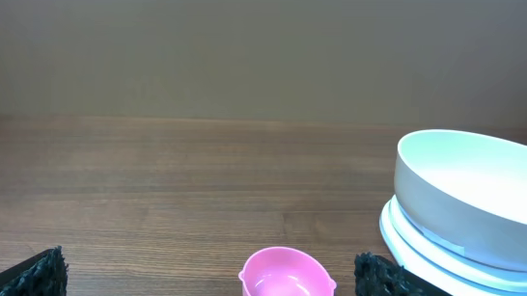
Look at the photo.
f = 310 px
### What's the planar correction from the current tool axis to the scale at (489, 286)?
Right by 22.9 cm; down by 14.0 cm.

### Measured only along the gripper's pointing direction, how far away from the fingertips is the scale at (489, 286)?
11.6 cm.

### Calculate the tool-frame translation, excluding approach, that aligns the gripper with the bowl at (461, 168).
Right by 27.8 cm; down by 9.4 cm.

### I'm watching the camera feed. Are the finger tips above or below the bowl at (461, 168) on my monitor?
Below.

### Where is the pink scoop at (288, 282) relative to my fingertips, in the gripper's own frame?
Right by 6.3 cm; down by 15.3 cm; forward by 13.3 cm.

